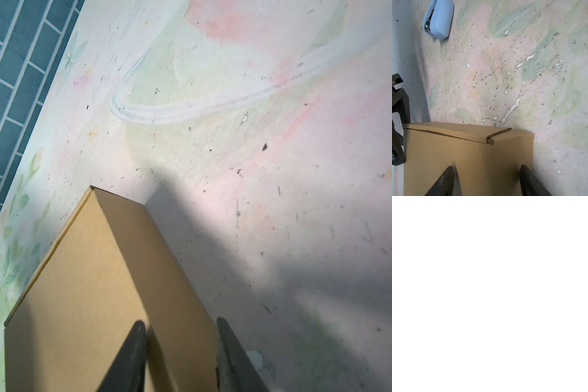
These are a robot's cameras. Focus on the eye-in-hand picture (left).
> State the lateral offset of the box seen at x=89, y=298 with respect to the gripper tips. Reply in plain English.
Lining my fingers up with the box seen at x=89, y=298 takes a sideways move of 4.8 cm to the left.
> How far does the hand have to reach forward to get level with the box seen at x=89, y=298? Reply in plain English.
In the gripper's forward direction, the gap from the tips to the box seen at x=89, y=298 measures 2.7 cm.
